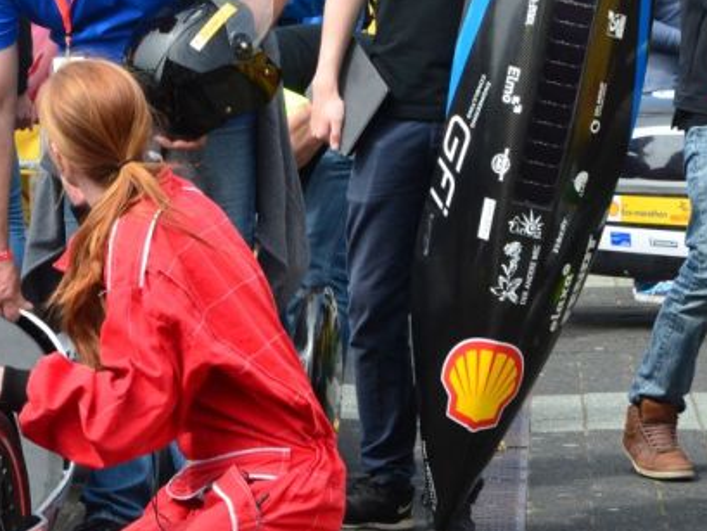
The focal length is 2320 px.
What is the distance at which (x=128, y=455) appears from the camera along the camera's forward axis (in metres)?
4.45

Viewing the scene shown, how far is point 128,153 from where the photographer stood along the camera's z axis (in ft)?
15.4

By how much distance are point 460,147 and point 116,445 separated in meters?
1.80

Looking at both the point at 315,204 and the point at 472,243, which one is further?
the point at 315,204

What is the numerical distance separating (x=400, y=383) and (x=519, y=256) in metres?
0.57

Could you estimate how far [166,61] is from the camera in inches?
209

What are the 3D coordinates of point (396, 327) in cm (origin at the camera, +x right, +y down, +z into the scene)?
(12, 17, 627)

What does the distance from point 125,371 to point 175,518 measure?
44 cm

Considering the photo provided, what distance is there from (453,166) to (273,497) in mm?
1562

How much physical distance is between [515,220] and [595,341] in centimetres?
418

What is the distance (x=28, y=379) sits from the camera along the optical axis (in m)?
4.61

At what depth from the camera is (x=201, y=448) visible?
187 inches

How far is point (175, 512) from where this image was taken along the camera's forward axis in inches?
188

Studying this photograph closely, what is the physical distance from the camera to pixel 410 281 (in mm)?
6173

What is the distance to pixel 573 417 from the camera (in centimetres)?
818

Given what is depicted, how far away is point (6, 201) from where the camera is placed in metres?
5.62

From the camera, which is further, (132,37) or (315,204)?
(315,204)

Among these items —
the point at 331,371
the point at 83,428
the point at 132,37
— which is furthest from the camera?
the point at 331,371

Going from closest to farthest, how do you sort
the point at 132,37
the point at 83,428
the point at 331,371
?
the point at 83,428
the point at 132,37
the point at 331,371

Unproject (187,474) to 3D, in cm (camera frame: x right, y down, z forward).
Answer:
(-34, 43, 476)

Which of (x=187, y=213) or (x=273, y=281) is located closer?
(x=187, y=213)

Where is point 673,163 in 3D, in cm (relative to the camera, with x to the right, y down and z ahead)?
(138, -44, 1020)

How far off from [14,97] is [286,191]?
0.72 meters
